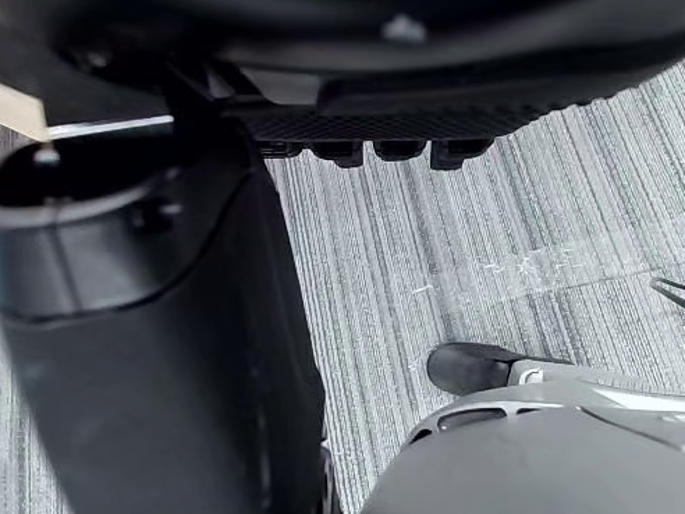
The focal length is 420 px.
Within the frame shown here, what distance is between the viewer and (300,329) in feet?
0.22

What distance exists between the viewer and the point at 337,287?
2.083 ft

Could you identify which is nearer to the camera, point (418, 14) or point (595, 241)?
point (418, 14)

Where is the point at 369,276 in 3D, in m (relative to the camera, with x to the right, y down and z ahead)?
(0.040, 0.029, 0.626)

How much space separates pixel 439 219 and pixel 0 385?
0.78m

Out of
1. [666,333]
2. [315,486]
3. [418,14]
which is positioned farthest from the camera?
[666,333]

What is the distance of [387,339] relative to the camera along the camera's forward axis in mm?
609

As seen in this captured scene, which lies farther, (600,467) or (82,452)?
(600,467)

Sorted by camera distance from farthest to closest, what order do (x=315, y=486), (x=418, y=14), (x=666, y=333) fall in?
(x=666, y=333), (x=315, y=486), (x=418, y=14)

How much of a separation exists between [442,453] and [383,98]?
0.07 meters

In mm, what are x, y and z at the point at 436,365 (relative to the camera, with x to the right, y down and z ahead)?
(124, 143, 567)

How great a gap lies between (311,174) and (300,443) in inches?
24.70

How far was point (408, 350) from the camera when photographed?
60.1cm

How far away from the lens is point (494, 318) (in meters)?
0.58

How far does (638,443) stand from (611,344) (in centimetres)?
55.6

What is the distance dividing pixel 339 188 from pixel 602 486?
604 mm

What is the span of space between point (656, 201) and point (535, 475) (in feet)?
2.05

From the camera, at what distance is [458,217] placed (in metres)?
0.61

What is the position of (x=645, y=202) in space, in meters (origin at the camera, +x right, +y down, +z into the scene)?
(0.402, -0.072, 0.564)

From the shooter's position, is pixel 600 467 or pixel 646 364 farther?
pixel 646 364

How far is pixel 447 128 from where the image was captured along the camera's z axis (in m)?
0.07

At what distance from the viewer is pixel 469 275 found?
0.60m

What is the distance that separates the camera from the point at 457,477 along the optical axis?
0.09m
